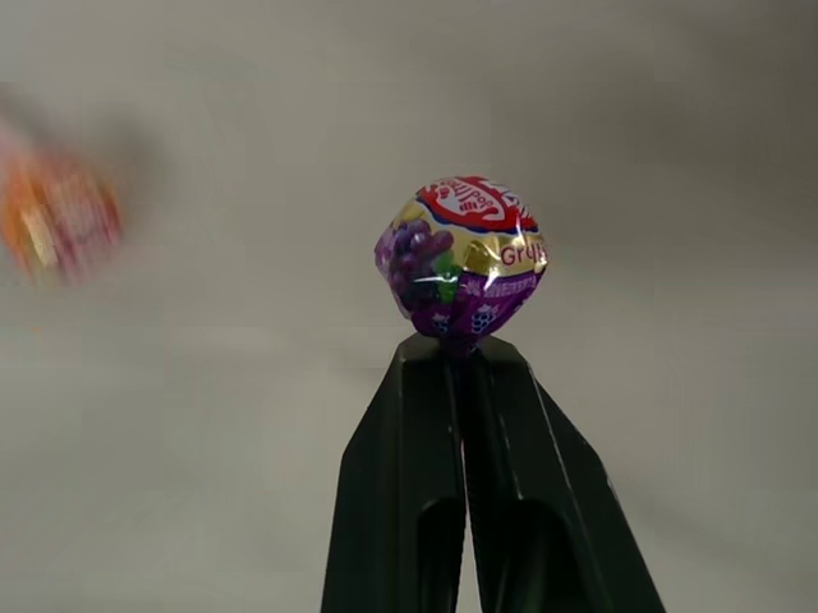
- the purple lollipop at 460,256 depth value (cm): 7.5
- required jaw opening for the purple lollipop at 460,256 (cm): 2.6
